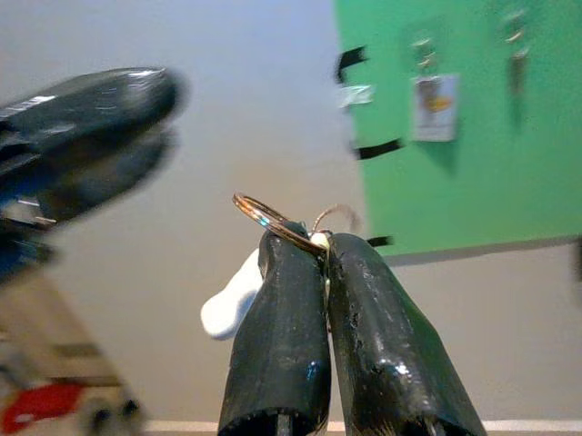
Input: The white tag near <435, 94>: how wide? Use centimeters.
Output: I'd estimate 5.1 centimeters.
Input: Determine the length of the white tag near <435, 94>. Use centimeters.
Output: It's 7.9 centimeters long.
